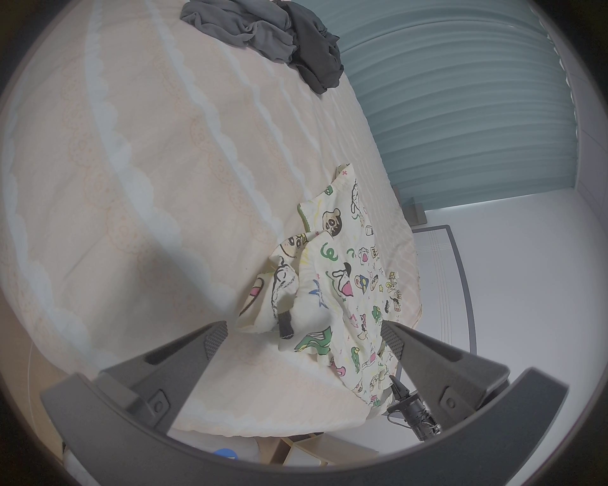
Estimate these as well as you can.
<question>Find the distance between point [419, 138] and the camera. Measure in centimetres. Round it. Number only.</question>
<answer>108</answer>
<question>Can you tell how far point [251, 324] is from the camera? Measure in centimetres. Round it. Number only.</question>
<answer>10</answer>
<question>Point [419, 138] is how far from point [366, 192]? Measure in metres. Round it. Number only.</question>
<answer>1.28</answer>
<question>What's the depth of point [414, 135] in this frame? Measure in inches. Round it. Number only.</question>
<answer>43</answer>
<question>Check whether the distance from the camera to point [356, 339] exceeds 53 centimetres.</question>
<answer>No</answer>
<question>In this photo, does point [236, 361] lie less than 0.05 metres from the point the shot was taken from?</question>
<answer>No</answer>
